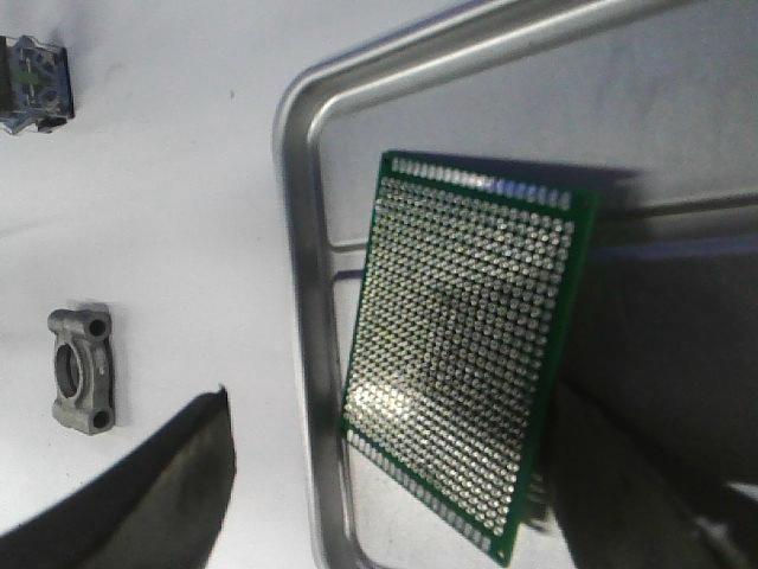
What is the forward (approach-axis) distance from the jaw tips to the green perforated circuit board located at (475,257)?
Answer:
2.3 centimeters
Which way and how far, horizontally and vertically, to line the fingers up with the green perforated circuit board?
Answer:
1.9 centimeters to the right and 2.8 centimeters up
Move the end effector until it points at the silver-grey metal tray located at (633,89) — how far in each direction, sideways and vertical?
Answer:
4.6 centimeters to the right and 6.4 centimeters up
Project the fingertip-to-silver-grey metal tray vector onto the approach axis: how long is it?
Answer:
2.0 centimeters
